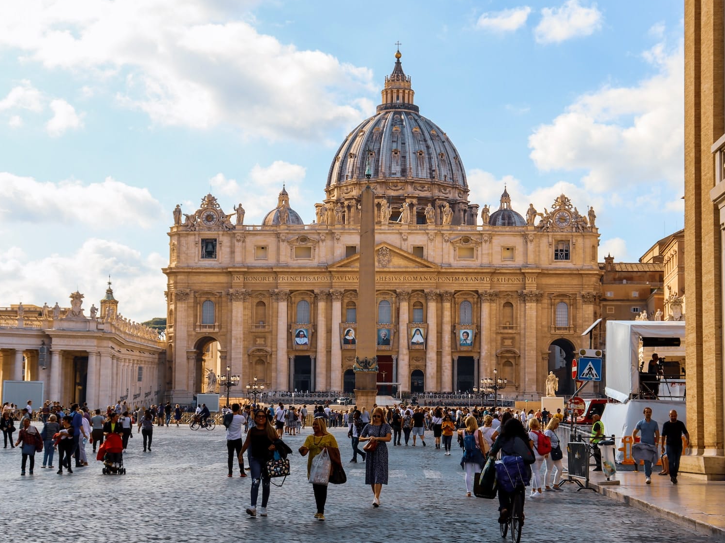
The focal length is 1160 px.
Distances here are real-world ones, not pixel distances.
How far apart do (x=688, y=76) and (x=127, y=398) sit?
63822 mm

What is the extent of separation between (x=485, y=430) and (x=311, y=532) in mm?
8593

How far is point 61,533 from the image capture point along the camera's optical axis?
1196 centimetres

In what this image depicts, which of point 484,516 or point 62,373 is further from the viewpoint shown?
point 62,373

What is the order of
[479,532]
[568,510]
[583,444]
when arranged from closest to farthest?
[479,532] < [568,510] < [583,444]

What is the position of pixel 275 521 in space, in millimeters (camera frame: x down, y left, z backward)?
(2861, 989, -13282)

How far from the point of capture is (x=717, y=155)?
18313 mm

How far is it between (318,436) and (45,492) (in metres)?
5.51

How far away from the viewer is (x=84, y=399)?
76.1 m

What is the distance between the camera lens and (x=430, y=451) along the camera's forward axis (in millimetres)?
33646

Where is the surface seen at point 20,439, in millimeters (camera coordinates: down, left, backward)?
(3120, 6344, -21704)

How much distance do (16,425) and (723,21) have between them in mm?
36354

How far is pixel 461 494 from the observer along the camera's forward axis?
1774 cm

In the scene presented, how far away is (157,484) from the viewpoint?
739 inches

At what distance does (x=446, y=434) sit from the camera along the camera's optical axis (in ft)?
107

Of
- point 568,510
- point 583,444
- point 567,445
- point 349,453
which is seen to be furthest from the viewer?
point 349,453

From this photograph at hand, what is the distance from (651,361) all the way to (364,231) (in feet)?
59.2

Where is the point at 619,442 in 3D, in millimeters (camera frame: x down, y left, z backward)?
(3559, -5341, -23972)

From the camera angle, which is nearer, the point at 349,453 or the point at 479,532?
the point at 479,532

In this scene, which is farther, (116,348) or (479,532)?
(116,348)

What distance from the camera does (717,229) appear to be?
60.6 ft

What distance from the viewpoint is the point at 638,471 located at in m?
22.2

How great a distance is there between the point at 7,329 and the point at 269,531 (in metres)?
58.6
